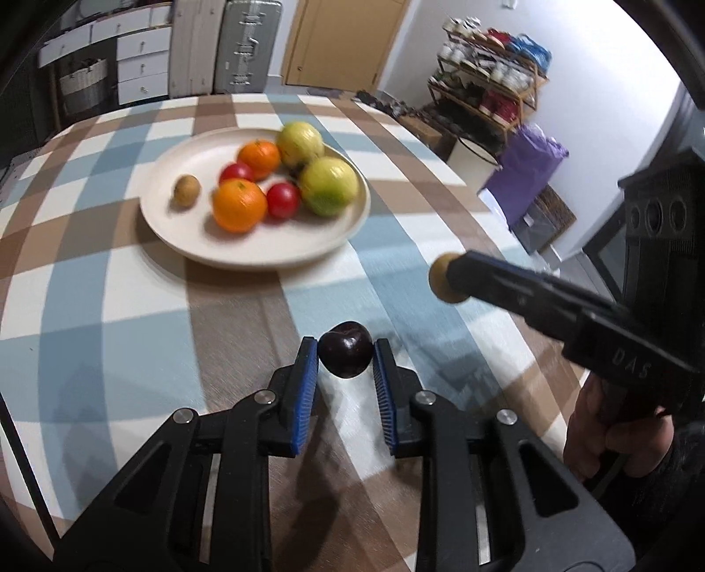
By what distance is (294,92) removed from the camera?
5.682ft

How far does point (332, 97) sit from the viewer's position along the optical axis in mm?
1827

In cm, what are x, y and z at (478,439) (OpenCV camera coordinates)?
(4.0, 5.0, 6.4)

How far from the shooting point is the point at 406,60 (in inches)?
70.72

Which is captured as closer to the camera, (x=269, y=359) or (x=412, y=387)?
(x=412, y=387)

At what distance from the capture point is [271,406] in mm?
77

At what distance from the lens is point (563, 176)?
1.04 meters

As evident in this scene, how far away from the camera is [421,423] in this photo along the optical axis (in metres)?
0.07

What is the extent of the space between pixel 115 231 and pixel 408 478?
27.9cm

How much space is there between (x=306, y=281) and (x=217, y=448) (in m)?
0.14

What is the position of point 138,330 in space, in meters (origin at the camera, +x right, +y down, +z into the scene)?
(-0.129, 0.034, 0.129)

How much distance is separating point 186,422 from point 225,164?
9.66 inches

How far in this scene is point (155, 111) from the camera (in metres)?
0.30

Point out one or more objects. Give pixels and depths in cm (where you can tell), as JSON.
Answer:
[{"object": "small brown fruit", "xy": [187, 190], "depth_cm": 18.0}, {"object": "cream plate", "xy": [176, 238]}, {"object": "small tan-brown fruit", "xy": [441, 279], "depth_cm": 13.8}, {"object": "shoe rack", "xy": [489, 84], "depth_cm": 105.4}, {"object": "dark plum", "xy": [346, 354], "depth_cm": 11.6}, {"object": "purple bag", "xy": [525, 176], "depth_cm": 105.7}]

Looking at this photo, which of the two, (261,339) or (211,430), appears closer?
(211,430)

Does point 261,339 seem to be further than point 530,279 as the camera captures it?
Yes

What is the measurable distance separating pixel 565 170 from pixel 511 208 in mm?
427

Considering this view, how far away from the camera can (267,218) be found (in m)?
0.21
